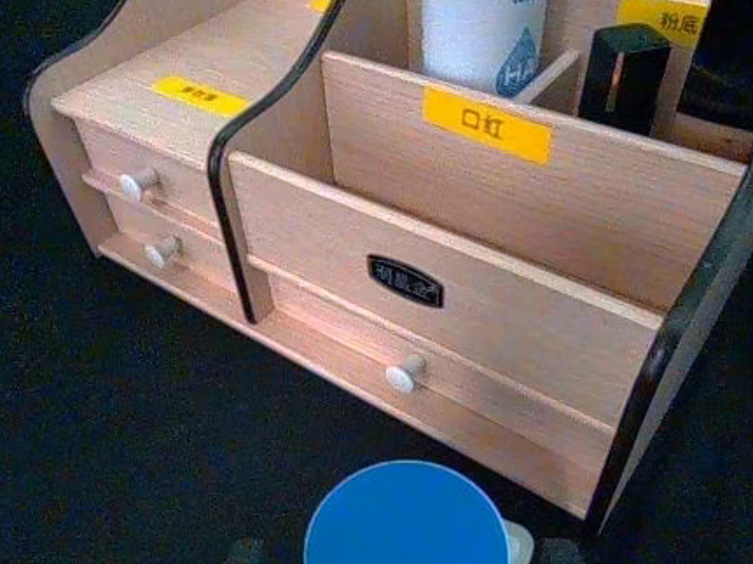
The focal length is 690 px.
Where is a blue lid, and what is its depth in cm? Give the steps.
Position in the image: (404, 542)
Endpoints: (306, 557), (507, 557)
Size in the image = 507 - 306 = 201 px
Physical size ≈ 5.1 cm
Distance from the camera = focal length · physical size / size in the image = 690 · 5.1 / 201 = 17.5 cm
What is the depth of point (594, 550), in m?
0.231
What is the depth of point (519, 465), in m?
0.248
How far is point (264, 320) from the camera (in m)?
0.305
